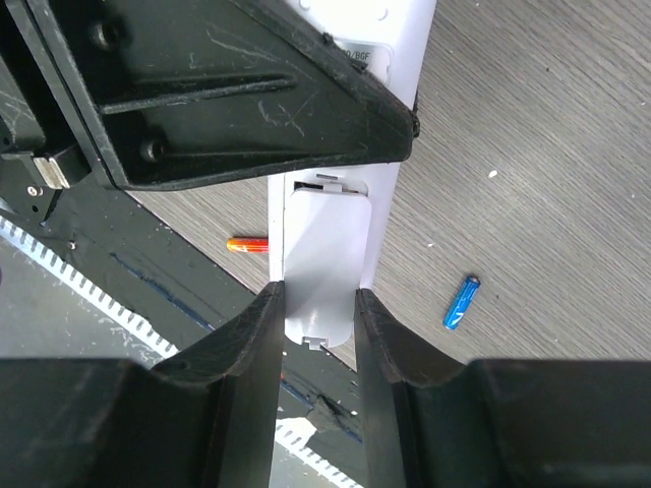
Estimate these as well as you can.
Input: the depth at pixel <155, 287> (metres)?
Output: 0.349 metres.
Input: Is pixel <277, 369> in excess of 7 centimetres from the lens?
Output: Yes.
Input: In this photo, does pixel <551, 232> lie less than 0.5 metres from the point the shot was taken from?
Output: Yes.
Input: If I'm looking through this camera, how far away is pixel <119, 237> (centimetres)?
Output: 33.5 centimetres.
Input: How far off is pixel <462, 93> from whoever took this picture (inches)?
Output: 9.2 inches.
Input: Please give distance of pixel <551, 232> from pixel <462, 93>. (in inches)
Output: 4.2 inches.
